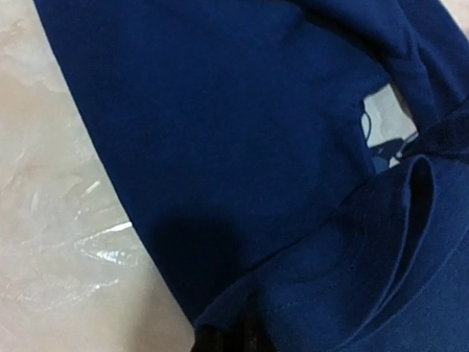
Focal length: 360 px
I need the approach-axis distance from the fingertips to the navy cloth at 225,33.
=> 11.0 cm
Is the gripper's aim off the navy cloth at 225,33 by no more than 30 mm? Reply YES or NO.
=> NO
